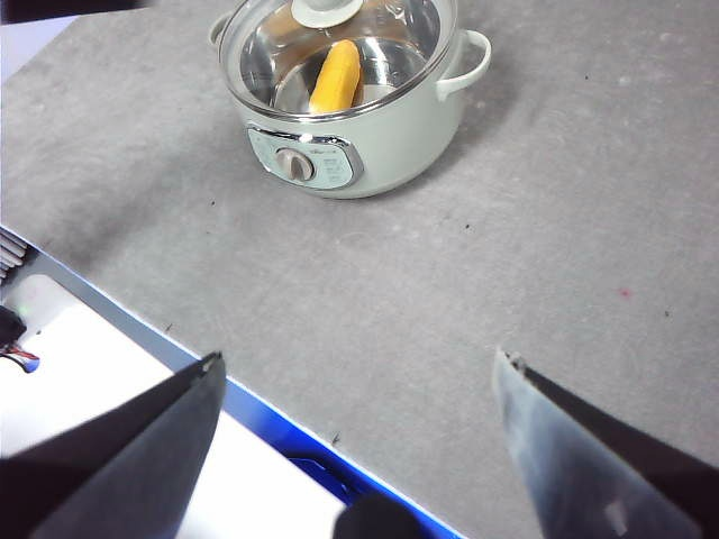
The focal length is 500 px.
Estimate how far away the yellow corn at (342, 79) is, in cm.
53.7
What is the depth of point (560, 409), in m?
0.10
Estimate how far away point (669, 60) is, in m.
0.57
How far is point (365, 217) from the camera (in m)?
0.55
